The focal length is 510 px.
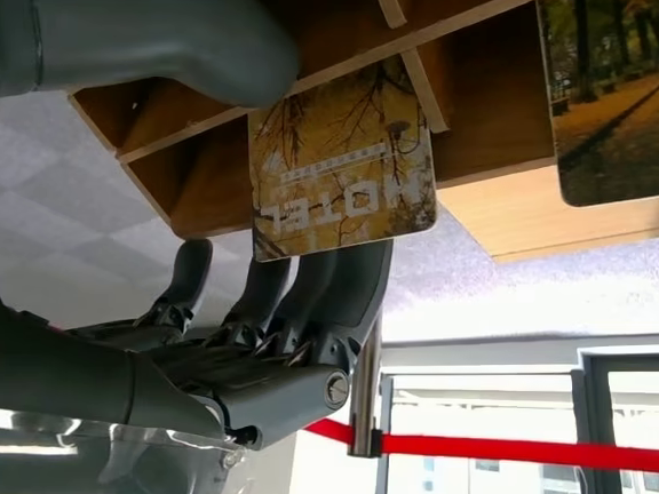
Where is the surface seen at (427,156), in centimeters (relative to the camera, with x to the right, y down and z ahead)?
(1.8, -1.7, 9.6)

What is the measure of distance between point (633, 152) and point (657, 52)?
0.015 meters

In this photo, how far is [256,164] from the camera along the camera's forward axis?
11.8cm

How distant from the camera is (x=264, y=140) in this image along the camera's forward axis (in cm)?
11.8

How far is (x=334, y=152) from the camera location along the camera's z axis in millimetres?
107

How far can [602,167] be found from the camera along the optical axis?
0.079 meters

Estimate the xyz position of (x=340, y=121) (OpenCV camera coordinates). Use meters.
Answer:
(0.002, -0.026, 0.107)

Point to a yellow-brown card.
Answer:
[342,162]

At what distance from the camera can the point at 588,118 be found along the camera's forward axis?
0.082 metres

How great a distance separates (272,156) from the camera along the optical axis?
116mm

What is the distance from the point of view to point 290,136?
0.114 m

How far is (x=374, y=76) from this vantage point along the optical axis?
0.104 metres

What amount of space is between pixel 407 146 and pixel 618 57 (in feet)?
0.113
